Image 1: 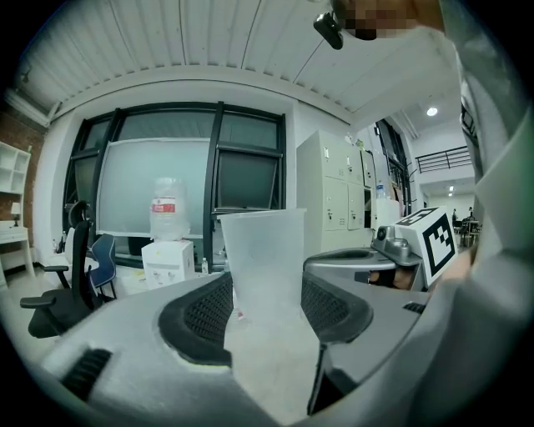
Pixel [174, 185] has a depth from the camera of 0.75 m.
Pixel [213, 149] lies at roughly 1.35 m from the camera.
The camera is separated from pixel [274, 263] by 0.08 m.
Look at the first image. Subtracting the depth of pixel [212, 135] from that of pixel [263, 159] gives 0.34 m.
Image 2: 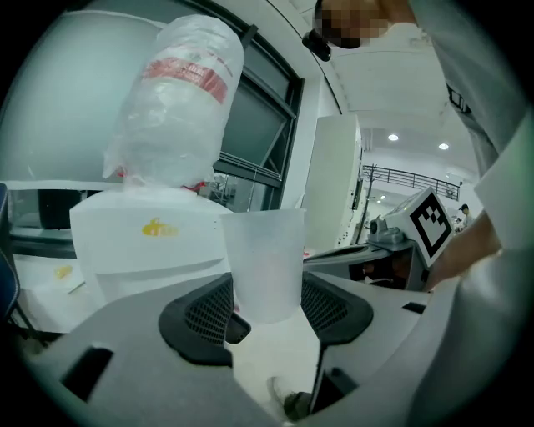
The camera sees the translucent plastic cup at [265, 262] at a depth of 0.07 m.
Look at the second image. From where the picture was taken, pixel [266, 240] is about 0.07 m away.
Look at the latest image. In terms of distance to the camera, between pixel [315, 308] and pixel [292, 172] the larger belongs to pixel [292, 172].
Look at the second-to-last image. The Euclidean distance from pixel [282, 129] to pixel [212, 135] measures 1.00 m.
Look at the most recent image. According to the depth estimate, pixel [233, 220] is 0.07 m from the camera.
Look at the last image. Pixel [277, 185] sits 1.38 m from the camera.
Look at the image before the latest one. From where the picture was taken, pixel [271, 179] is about 1.77 m away.
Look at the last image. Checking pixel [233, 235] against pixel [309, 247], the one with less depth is pixel [233, 235].
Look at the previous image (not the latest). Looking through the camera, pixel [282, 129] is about 1.68 m away.
